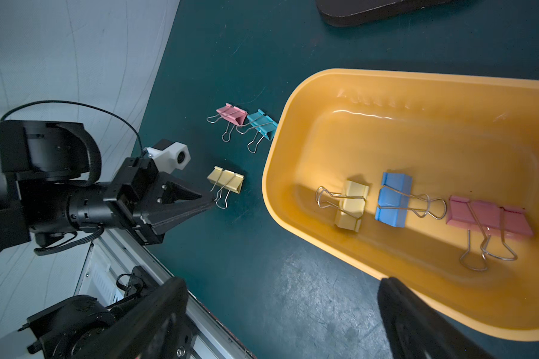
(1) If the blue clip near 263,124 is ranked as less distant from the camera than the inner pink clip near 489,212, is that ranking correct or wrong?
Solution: wrong
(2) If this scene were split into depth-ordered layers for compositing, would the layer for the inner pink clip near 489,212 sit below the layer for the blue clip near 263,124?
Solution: no
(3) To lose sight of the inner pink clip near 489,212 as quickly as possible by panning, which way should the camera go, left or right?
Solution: left
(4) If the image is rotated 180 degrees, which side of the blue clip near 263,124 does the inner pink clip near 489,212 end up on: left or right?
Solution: left
